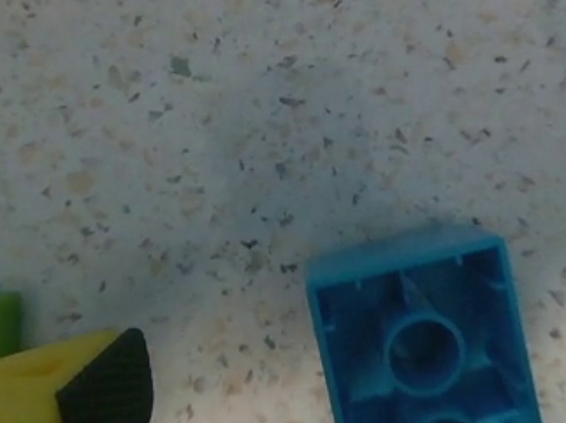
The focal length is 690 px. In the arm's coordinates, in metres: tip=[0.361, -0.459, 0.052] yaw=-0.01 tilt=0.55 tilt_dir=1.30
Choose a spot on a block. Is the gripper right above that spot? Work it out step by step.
Block: at (413, 311)
Going straight down, the gripper lands at: (364, 340)
Error right in the image ≈ 0.007 m
Error up in the image ≈ 0.005 m
Image right, in the arm's axes = (cos(yaw), sin(yaw)) = (cos(-0.01), sin(-0.01)) = (1.000, -0.010)
Image up, in the arm's axes = (-sin(yaw), cos(yaw)) = (0.010, 1.000)
Move = error right * image right + error up * image up = 0.007 * (1.000, -0.010) + 0.005 * (0.010, 1.000) = (0.007, 0.005) m
Goal = tip + move = (0.361, -0.459) + (0.007, 0.005) = (0.368, -0.454) m
Distance to move = sqrt(0.007^2 + 0.005^2) = 0.009 m
Lined up (within 0.02 m)? 0.009 < 0.02, so yes
